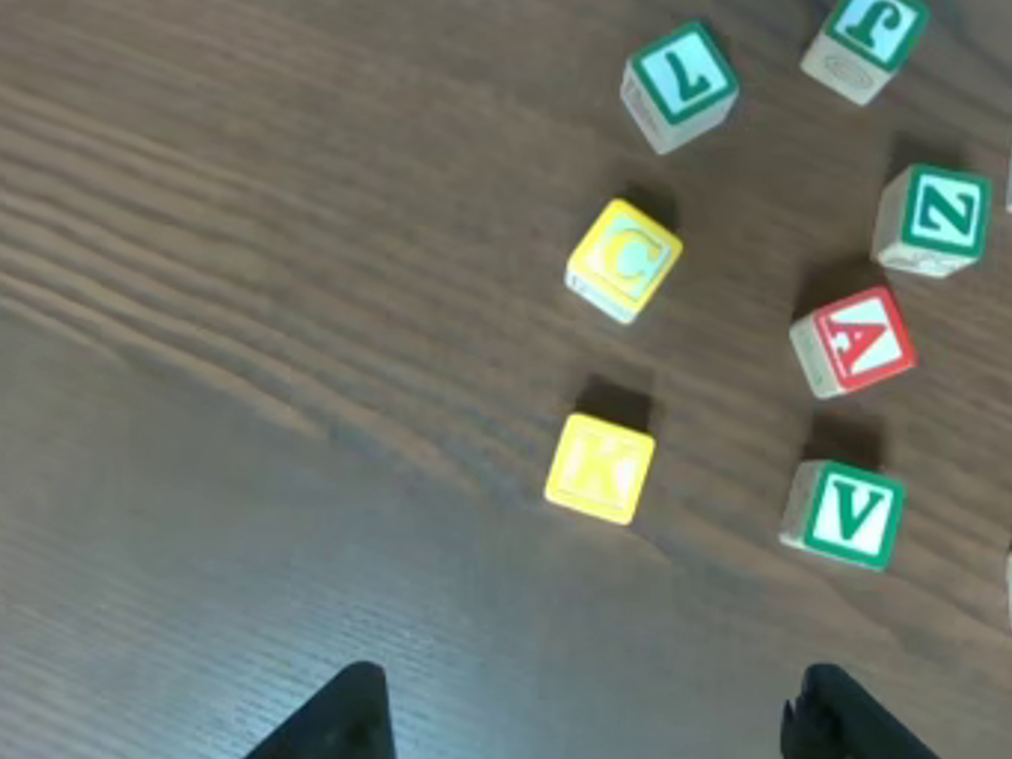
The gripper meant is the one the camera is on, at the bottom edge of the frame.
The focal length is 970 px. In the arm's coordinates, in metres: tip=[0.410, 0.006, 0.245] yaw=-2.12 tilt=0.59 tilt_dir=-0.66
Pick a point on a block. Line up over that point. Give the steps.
Block: at (678, 78)
Where the gripper would land: (525, 567)
Error right in the picture ≈ 0.049 m
Error up in the picture ≈ 0.169 m
Picture right, in the arm's axes = (cos(yaw), sin(yaw)) = (cos(-2.12), sin(-2.12)) = (-0.522, -0.853)
Picture up, in the arm's axes = (-sin(yaw), cos(yaw)) = (0.853, -0.522)
Move = error right · picture right + error up · picture up = 0.049 · (-0.522, -0.853) + 0.169 · (0.853, -0.522) = (0.119, -0.130) m
Goal = tip + move = (0.410, 0.006) + (0.119, -0.130) = (0.529, -0.124) m
Distance to move = √(0.119² + (-0.130)²) = 0.176 m
Lined up to begin with (within 0.02 m)? 0.176 ≥ 0.02, so no
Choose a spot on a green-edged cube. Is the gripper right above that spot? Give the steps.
Green-edged cube: at (844, 499)
Where the gripper would land: (525, 567)
Error right in the picture ≈ 0.106 m
Error up in the picture ≈ 0.025 m
Picture right, in the arm's axes = (cos(yaw), sin(yaw)) = (cos(-2.12), sin(-2.12)) = (-0.522, -0.853)
Picture up, in the arm's axes = (-sin(yaw), cos(yaw)) = (0.853, -0.522)
Move = error right · picture right + error up · picture up = 0.106 · (-0.522, -0.853) + 0.025 · (0.853, -0.522) = (-0.034, -0.103) m
Goal = tip + move = (0.410, 0.006) + (-0.034, -0.103) = (0.376, -0.097) m
Distance to move = √((-0.034)² + (-0.103)²) = 0.108 m
Lined up (within 0.02 m)? 0.108 ≥ 0.02, so no
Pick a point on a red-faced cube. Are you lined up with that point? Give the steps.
Red-faced cube: at (856, 351)
Where the gripper would land: (525, 567)
Error right in the picture ≈ 0.111 m
Error up in the picture ≈ 0.075 m
Picture right, in the arm's axes = (cos(yaw), sin(yaw)) = (cos(-2.12), sin(-2.12)) = (-0.522, -0.853)
Picture up, in the arm's axes = (-sin(yaw), cos(yaw)) = (0.853, -0.522)
Move = error right · picture right + error up · picture up = 0.111 · (-0.522, -0.853) + 0.075 · (0.853, -0.522) = (0.006, -0.134) m
Goal = tip + move = (0.410, 0.006) + (0.006, -0.134) = (0.416, -0.128) m
Distance to move = √(0.006² + (-0.134)²) = 0.134 m
Lined up (within 0.02 m)? 0.134 ≥ 0.02, so no
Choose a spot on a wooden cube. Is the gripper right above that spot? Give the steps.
Wooden cube: at (876, 25)
Where the gripper would land: (525, 567)
Error right in the picture ≈ 0.120 m
Error up in the picture ≈ 0.192 m
Picture right, in the arm's axes = (cos(yaw), sin(yaw)) = (cos(-2.12), sin(-2.12)) = (-0.522, -0.853)
Picture up, in the arm's axes = (-sin(yaw), cos(yaw)) = (0.853, -0.522)
Move = error right · picture right + error up · picture up = 0.120 · (-0.522, -0.853) + 0.192 · (0.853, -0.522) = (0.101, -0.203) m
Goal = tip + move = (0.410, 0.006) + (0.101, -0.203) = (0.511, -0.197) m
Distance to move = √(0.101² + (-0.203)²) = 0.227 m
Lined up (within 0.02 m)? 0.227 ≥ 0.02, so no
